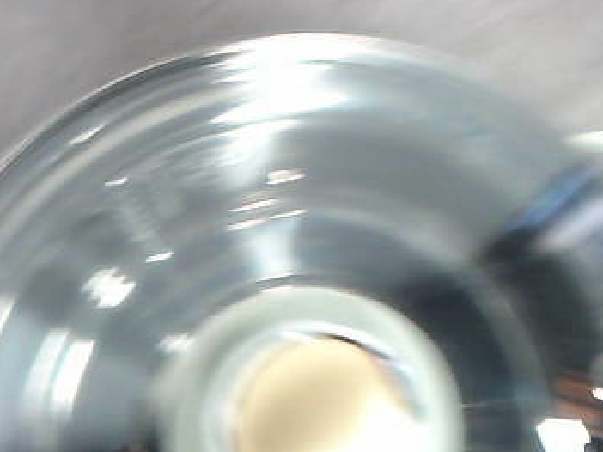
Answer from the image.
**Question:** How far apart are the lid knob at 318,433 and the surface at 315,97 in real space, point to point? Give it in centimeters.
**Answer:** Approximately 11.9cm.

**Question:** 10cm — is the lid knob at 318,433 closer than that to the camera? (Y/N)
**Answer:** N

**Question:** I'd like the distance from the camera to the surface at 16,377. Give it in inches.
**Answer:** It's roughly 10.3in from the lens.

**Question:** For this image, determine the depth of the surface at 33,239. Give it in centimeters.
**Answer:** The depth is 24.5cm.

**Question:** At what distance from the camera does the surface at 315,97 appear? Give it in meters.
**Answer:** About 0.249m.

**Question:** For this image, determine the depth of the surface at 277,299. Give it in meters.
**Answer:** The depth is 0.189m.

